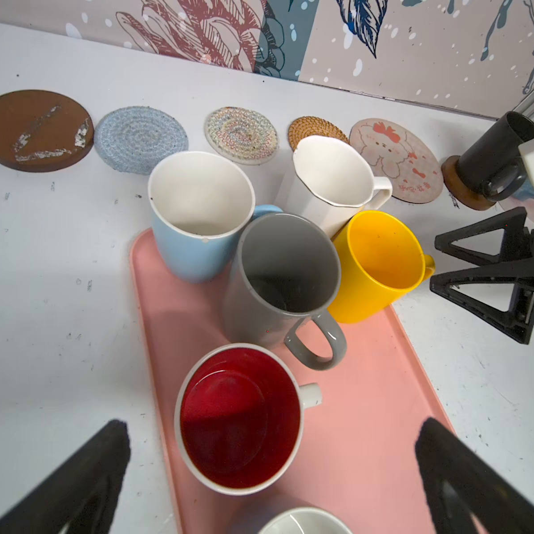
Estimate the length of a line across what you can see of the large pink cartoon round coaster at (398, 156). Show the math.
Actual size: about 17.8 cm
Opposite edges: (366, 119), (434, 199)
Size in pixels = sqrt((434 - 366)^2 + (199 - 119)^2) = 105 px
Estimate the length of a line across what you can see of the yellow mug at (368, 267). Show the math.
Actual size: about 7.4 cm
Opposite edges: (340, 230), (393, 301)
Size in pixels = sqrt((393 - 340)^2 + (301 - 230)^2) = 89 px
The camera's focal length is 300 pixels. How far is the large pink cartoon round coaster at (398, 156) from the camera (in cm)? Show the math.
Distance = focal length * actual size / size in pixels = 300 * 17.8 / 105 = 50.9 cm
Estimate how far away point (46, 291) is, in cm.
27.2
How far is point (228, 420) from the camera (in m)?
0.258
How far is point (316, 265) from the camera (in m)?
0.255
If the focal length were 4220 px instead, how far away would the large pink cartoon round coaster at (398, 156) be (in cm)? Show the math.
Distance = focal length * actual size / size in pixels = 4220 * 17.8 / 105 = 715.4 cm
